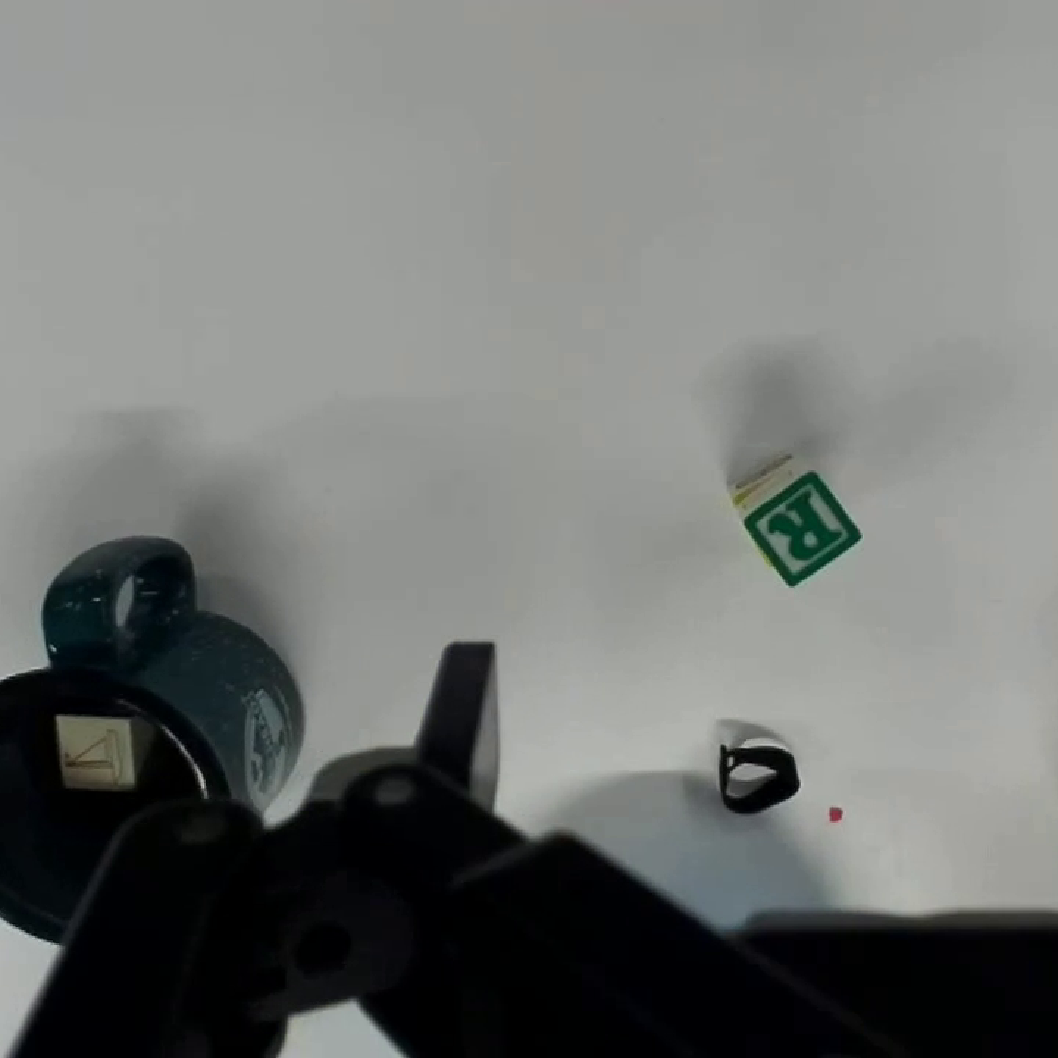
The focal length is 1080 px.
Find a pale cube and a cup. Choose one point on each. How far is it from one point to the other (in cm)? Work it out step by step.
Pale cube: at (99, 750), depth ≈ 41.4 cm
Cup: at (222, 682), depth ≈ 39.8 cm
Difference in the image plane ≈ 6.0 cm
Depth difference = 41.4 − 39.8 = 1.6 cm
Straight-line distance = √(difference in the image plane² + depth difference²) = √(6.0² + 1.6²) = 6.2 cm
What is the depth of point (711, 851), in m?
0.46
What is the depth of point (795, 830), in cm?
45.3
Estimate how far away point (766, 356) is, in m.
0.41
